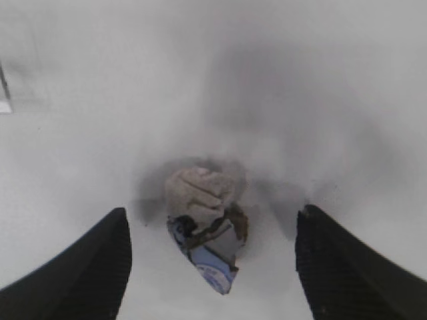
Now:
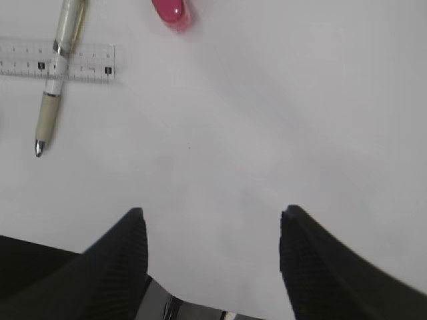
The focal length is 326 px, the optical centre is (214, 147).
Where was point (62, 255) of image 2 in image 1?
out of view
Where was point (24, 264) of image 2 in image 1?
out of view
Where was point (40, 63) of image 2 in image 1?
out of view
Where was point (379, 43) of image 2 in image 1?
out of view
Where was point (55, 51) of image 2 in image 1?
out of view
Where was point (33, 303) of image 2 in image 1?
on the gripper
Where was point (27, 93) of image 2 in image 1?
out of view
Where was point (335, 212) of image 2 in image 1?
out of view
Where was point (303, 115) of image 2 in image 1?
out of view
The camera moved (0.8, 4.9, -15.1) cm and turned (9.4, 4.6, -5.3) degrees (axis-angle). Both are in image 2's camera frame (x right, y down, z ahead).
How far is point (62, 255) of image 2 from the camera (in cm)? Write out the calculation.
In image 1: out of view, so can't triangulate
Depth by eye ~ 29.9 cm
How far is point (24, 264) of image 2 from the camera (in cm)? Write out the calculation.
In image 1: out of view, so can't triangulate
Depth by eye ~ 30.1 cm
